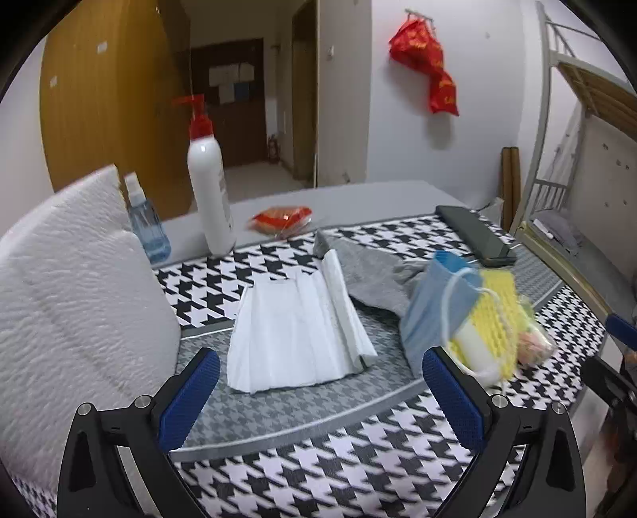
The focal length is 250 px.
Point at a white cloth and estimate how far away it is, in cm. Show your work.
Position in the image: (299, 331)
Edges: (227, 357), (354, 307)
Span in pixels = sqrt((354 - 227)^2 + (357 - 307)^2) = 136 px
Physical span: about 11.1 cm
Distance from the camera = focal length * physical span / span in pixels = 250 * 11.1 / 136 = 20.4 cm
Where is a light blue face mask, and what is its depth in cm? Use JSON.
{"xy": [421, 330], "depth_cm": 16.5}
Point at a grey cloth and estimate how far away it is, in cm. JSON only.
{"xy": [383, 281], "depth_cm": 24.0}
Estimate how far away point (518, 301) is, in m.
0.184
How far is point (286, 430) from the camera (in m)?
0.145
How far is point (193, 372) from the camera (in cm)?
8.3
